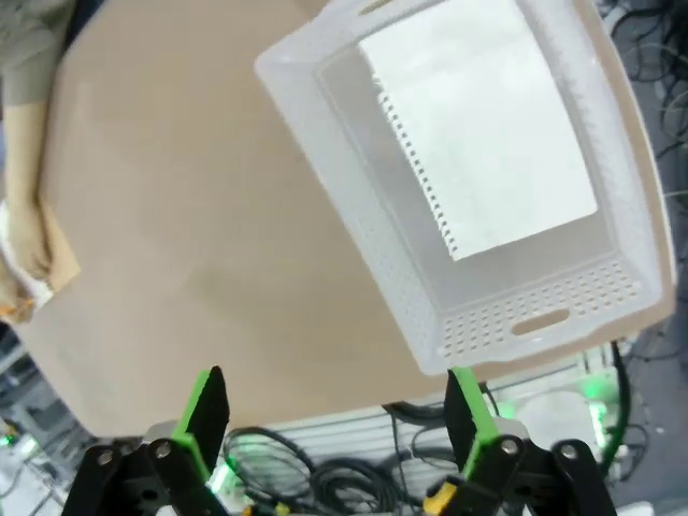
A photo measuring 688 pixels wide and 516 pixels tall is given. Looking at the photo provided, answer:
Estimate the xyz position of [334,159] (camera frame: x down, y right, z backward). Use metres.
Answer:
(-0.081, -0.008, -0.289)

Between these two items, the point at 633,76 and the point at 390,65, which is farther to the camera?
the point at 633,76

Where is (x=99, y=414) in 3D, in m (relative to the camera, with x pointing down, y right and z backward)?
(0.332, -0.554, -0.716)

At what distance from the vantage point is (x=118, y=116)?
1.250 ft

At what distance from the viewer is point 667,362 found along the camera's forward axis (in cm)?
117.4

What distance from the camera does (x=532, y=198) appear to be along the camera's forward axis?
302 millimetres

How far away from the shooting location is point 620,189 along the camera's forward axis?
0.800 ft

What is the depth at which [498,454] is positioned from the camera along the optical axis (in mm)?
85

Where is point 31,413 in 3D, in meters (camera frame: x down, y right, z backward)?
(0.884, -1.898, -1.695)

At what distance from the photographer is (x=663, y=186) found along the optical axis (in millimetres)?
947

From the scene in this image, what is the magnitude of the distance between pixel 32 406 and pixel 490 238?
2.730 metres

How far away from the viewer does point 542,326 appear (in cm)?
30.9

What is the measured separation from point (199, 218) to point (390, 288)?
0.234 metres

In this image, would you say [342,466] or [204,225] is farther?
[342,466]

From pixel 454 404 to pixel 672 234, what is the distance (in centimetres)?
139.6

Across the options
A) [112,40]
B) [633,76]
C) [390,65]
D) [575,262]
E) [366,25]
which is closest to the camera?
[366,25]

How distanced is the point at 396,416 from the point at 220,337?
334mm

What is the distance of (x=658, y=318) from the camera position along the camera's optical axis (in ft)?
1.011

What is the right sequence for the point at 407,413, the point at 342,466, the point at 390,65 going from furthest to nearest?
1. the point at 342,466
2. the point at 407,413
3. the point at 390,65

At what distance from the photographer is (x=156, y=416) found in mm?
626

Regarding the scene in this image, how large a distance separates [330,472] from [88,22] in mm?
895

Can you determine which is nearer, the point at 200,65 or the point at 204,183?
the point at 200,65

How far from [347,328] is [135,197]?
11.65 inches
